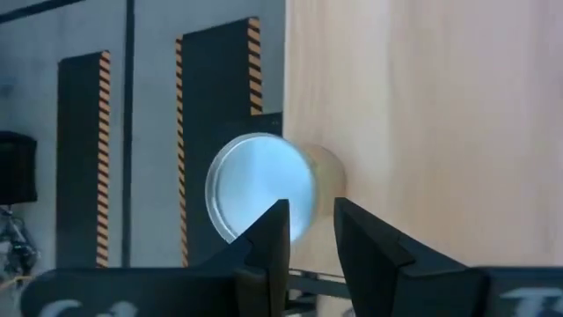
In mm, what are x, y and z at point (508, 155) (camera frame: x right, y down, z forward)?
(156, -4, 196)

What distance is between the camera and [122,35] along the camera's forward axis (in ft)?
5.525

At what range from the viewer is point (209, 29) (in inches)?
54.31

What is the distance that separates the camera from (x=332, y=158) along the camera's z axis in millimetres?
236

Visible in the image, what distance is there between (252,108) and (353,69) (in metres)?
1.069

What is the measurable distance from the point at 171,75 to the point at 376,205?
1561mm

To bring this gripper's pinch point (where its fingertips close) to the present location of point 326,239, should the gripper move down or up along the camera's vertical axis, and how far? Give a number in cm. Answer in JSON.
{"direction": "down", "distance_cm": 4.8}

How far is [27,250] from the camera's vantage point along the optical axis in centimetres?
202.7

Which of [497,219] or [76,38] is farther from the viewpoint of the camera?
[76,38]

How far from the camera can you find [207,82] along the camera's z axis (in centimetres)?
137.4

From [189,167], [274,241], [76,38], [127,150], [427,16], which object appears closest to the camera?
[274,241]

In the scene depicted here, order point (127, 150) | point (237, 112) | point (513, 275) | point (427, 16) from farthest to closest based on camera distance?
point (127, 150), point (237, 112), point (427, 16), point (513, 275)

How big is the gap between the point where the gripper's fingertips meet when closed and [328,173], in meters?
0.096

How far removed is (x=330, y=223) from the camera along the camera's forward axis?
0.241 meters

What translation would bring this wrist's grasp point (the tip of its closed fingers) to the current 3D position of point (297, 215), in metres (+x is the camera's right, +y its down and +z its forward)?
(-0.003, 0.009, 0.041)

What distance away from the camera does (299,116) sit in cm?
25.2

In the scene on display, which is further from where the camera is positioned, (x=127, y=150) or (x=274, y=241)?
(x=127, y=150)

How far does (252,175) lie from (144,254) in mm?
1724

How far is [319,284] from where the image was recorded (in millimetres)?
228

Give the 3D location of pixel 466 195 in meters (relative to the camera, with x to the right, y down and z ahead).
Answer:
(0.132, 0.025, 0.205)

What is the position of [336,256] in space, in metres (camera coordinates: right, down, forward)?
(0.043, 0.080, 0.238)

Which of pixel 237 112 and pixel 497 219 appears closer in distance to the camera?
pixel 497 219

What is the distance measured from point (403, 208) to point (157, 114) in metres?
1.597

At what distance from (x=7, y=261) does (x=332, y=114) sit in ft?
9.590

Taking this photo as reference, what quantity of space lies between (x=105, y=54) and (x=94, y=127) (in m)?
0.458

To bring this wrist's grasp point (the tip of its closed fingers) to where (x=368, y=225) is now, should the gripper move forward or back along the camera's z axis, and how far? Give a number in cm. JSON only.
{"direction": "back", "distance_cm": 2.9}

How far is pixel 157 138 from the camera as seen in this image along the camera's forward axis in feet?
5.176
